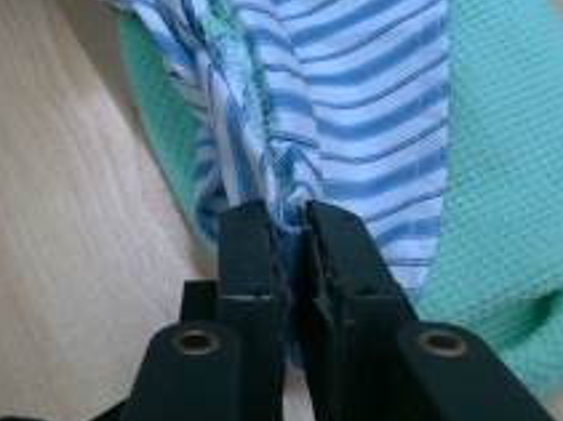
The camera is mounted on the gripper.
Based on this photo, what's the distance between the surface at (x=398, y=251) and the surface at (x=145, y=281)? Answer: 2.3 in.
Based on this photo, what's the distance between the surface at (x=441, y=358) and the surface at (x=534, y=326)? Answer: 3.4 in.
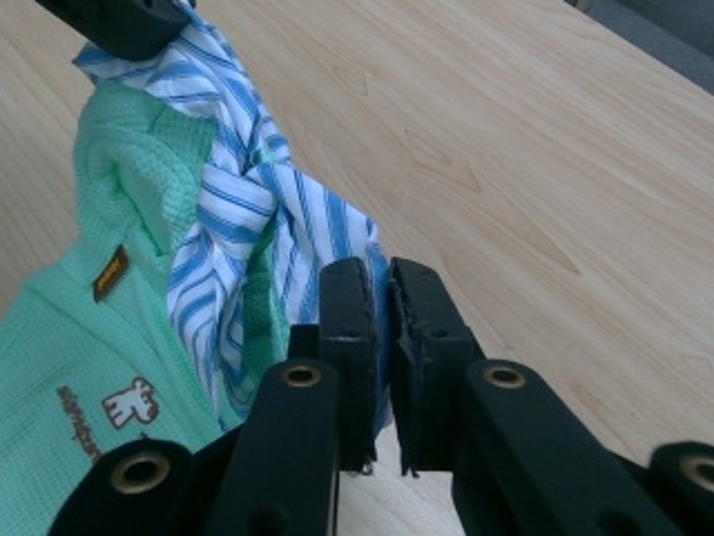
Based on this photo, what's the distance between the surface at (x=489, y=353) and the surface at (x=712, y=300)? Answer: 5.1 in.
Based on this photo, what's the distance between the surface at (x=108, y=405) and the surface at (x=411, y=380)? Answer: 7.4 in.
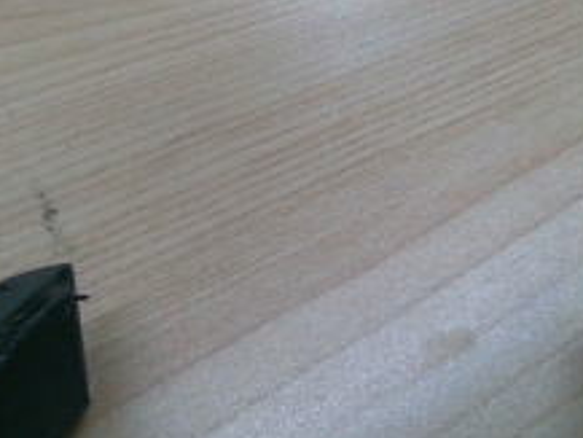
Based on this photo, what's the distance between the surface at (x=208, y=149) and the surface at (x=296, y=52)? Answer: 1.3 in.
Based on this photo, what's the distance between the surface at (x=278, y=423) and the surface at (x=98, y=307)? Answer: 1.5 in.
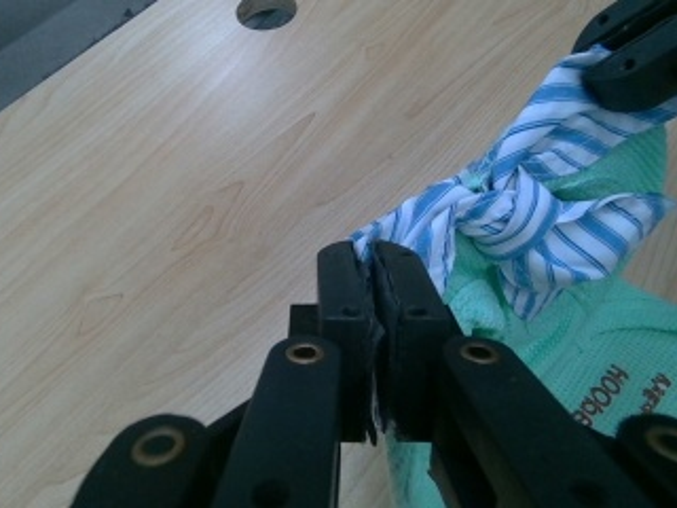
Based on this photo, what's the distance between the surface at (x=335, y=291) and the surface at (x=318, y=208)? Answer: 7.8 in.
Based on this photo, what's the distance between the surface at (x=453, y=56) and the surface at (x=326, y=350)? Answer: 12.5 in.
